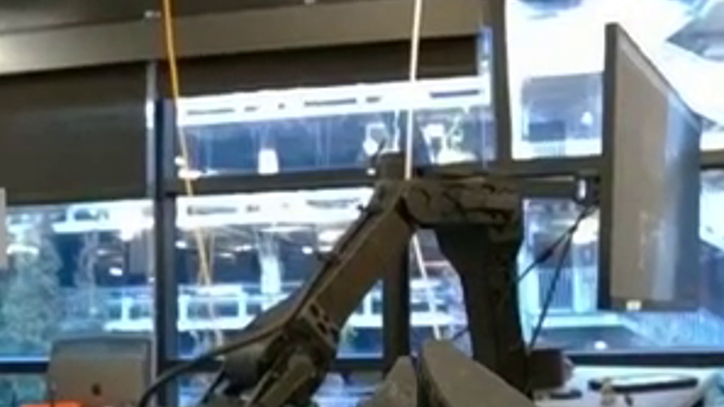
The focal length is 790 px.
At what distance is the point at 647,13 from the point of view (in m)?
3.294

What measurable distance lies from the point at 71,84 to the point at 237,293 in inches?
46.73

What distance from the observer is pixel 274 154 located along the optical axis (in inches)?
132.30

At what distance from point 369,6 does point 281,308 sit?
2.857 metres

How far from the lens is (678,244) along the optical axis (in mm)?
1292

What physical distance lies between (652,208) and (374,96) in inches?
88.71

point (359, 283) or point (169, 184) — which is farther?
point (169, 184)

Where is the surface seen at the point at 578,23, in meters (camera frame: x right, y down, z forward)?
(0.882, -0.734, 3.311)

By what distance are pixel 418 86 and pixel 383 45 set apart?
0.227 m

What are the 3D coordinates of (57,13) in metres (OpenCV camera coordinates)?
(-1.347, -0.835, 3.450)

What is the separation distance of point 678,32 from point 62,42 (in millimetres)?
2598

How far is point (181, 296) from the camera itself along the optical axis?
10.977 ft

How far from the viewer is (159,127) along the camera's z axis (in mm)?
3411

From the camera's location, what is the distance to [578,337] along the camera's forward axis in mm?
3260

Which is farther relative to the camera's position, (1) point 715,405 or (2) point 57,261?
(2) point 57,261

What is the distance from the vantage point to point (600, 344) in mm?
3246

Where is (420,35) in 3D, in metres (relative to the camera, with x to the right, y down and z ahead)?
(0.234, -0.687, 3.299)

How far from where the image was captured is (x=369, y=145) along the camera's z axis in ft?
10.915

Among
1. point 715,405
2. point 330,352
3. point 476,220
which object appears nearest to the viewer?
point 330,352

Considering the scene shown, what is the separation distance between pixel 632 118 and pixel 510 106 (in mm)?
2220

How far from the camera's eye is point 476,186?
0.695m

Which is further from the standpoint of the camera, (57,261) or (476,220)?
(57,261)

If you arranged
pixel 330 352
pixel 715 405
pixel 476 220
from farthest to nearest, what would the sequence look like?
1. pixel 715 405
2. pixel 476 220
3. pixel 330 352
